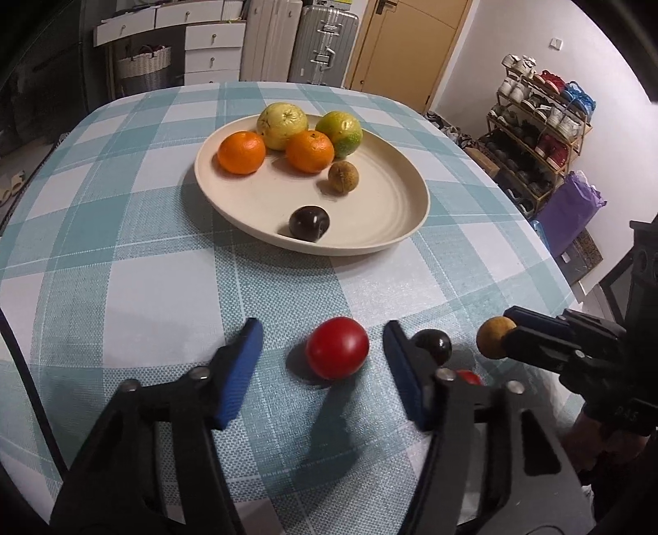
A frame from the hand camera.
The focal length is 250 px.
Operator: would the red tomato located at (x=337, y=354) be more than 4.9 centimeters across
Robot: No.
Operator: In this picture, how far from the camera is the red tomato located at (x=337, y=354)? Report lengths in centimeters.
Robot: 10.7 centimeters.
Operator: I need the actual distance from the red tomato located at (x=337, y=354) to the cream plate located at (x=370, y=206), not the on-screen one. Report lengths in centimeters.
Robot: 13.9 centimeters.
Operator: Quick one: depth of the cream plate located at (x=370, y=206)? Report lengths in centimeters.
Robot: 21.0 centimeters.
